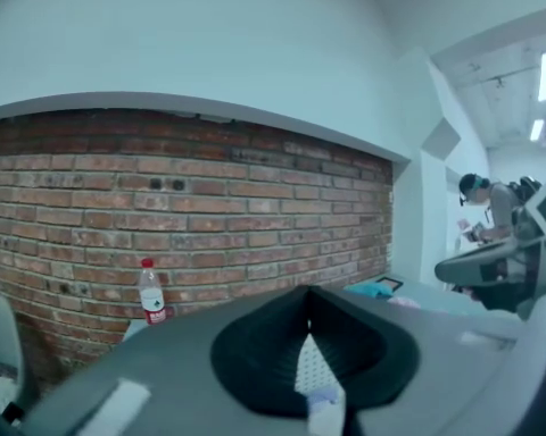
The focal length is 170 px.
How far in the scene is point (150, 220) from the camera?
0.495 m

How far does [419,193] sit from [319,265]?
0.662m

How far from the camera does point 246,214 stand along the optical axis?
0.592 metres

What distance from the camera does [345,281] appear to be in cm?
75.5

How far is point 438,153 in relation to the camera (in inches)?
28.02

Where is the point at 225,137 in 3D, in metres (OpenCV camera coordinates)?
(-0.168, -0.270, 0.550)

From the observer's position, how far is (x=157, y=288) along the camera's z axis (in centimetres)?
44.7

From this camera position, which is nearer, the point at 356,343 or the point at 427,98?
the point at 356,343

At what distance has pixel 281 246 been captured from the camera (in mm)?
640

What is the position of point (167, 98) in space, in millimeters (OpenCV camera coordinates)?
(-301, -315, 379)

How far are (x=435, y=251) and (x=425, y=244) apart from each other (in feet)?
0.506

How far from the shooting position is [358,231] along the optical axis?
2.526 ft

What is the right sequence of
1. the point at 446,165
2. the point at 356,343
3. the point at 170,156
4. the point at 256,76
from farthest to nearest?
the point at 446,165, the point at 170,156, the point at 256,76, the point at 356,343

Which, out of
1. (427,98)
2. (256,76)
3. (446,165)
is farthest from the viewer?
(446,165)

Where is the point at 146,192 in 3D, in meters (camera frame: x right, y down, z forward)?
(-0.397, -0.071, 0.484)

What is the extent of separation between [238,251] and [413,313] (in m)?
0.568

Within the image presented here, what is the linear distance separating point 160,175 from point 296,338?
0.580m

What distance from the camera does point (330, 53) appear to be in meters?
0.508

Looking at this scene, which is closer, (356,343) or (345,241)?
(356,343)

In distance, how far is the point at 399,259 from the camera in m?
0.817

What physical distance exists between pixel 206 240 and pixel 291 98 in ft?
1.752

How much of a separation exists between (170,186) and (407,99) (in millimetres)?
1246

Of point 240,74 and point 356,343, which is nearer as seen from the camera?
point 356,343
